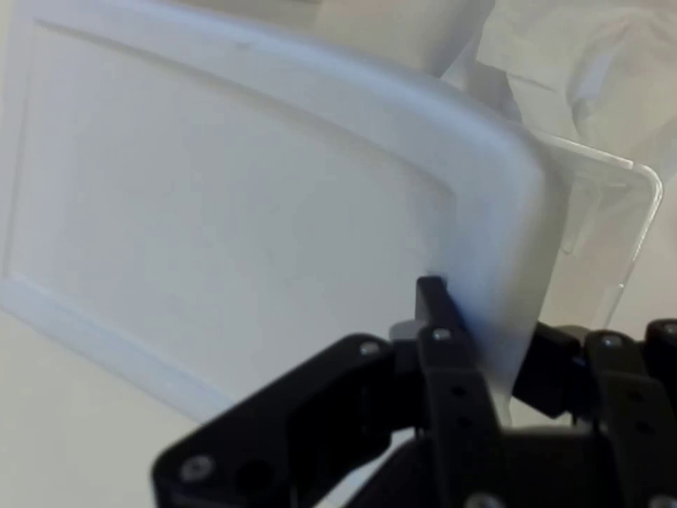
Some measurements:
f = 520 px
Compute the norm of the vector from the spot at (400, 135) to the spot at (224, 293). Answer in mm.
103

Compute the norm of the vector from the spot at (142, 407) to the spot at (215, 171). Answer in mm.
333

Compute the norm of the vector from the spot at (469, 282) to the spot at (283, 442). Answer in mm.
83

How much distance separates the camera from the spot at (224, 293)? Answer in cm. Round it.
22

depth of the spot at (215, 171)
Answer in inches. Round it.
8

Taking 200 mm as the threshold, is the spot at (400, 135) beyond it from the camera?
no

